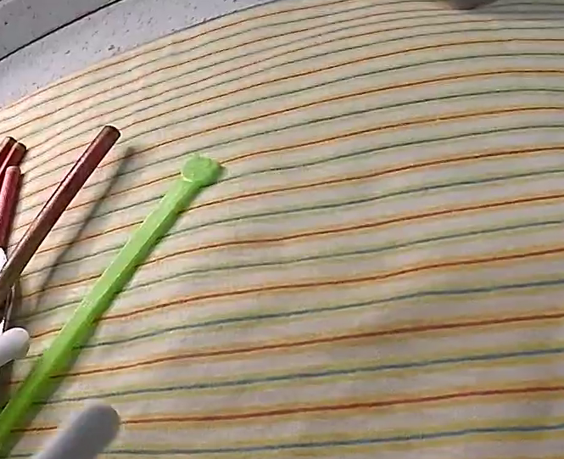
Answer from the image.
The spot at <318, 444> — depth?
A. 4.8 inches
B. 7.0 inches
A
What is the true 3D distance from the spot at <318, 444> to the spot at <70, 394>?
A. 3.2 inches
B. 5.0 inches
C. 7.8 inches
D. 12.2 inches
A
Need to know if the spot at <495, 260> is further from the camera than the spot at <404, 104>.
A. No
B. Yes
A
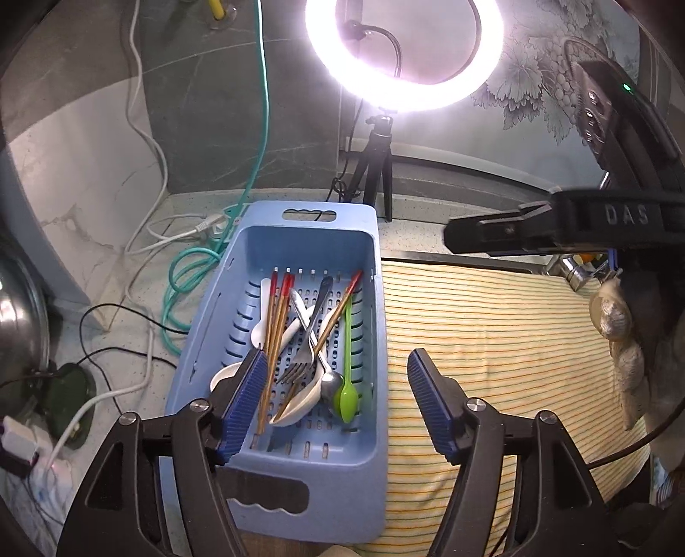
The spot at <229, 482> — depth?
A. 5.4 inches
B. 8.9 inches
A
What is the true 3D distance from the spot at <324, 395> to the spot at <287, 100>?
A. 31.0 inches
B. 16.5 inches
B
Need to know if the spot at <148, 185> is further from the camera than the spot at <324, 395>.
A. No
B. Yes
B
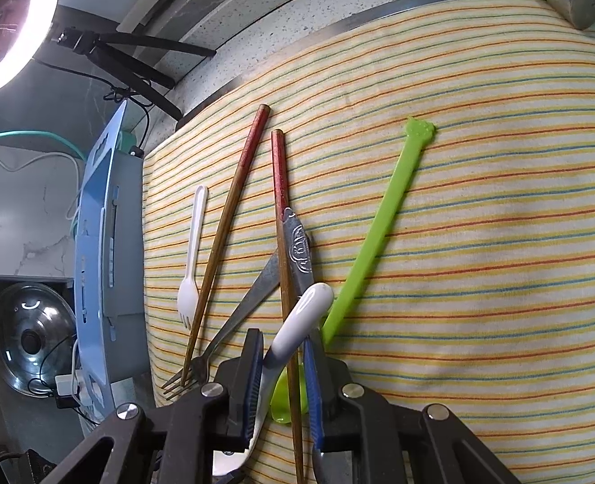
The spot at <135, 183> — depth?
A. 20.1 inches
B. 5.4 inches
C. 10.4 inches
C
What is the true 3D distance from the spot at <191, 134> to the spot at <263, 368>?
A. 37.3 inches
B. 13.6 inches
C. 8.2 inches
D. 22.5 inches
C
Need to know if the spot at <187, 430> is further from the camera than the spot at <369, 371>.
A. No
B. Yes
A
